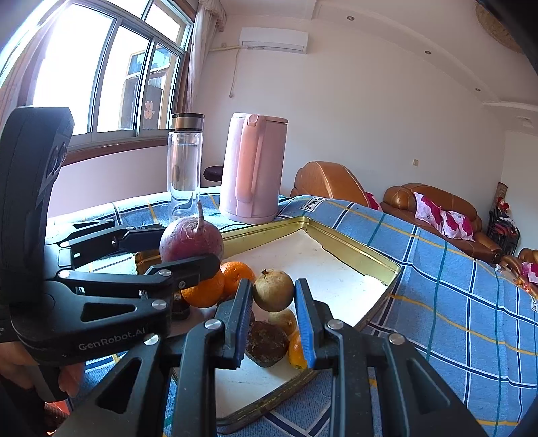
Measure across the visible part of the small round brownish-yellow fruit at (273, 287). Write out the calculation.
True size ~ 2.5 cm
Edges: (268, 311), (278, 270)
Size in the image = sqrt((278 - 268)**2 + (311 - 270)**2) = 42 px
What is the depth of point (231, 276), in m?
0.199
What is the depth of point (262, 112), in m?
2.125
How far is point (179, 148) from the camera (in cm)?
31.1
